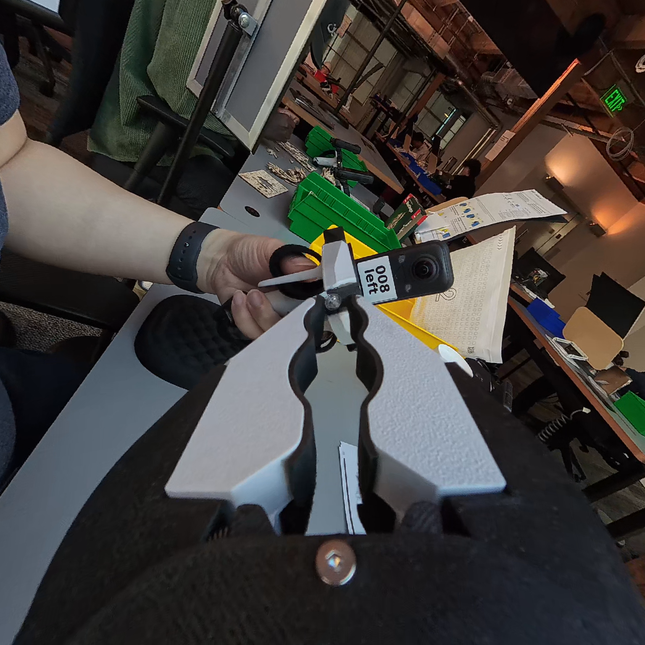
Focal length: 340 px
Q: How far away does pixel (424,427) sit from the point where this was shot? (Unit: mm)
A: 74 millimetres.
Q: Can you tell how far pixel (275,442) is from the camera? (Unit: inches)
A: 2.9 inches.
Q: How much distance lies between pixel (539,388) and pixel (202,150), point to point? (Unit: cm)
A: 252.7 centimetres.
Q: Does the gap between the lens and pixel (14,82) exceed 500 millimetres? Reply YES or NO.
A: NO.
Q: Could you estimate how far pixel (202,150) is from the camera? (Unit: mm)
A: 1040 millimetres.
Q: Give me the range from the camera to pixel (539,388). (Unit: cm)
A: 234.1 centimetres.
